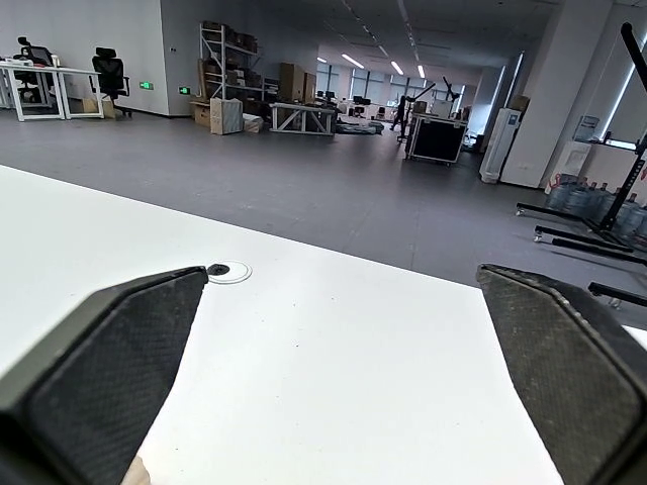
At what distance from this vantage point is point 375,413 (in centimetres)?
25.4

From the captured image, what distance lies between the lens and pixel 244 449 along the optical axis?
0.707ft

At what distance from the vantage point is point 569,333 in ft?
0.205

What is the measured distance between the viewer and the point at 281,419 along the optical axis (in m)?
0.238

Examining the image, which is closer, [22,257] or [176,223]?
[22,257]

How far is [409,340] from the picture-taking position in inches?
13.37

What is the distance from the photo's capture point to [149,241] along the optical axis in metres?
0.446

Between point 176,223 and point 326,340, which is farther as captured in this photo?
point 176,223

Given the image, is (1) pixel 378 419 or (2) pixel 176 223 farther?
(2) pixel 176 223

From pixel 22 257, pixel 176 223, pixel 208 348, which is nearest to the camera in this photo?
pixel 208 348

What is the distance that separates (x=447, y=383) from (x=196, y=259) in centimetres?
34.6

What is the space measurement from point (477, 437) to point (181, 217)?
20.59 inches

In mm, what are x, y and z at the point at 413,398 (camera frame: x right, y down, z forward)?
(71, 124, 272)

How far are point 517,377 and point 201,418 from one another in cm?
22.9

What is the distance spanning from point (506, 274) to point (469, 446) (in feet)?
0.718

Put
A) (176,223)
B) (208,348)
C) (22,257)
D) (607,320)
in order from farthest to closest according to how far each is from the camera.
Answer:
(176,223)
(22,257)
(208,348)
(607,320)

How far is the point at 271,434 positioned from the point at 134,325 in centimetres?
19.7

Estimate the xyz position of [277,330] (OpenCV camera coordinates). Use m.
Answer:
(-0.059, 0.077, 0.322)

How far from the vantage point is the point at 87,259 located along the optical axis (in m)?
0.390

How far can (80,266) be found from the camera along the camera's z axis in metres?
0.375

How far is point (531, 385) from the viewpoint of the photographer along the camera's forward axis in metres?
0.072

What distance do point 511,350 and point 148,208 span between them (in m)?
0.613

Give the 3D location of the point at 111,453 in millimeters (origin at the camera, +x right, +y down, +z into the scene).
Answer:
(-44, 39, 61)
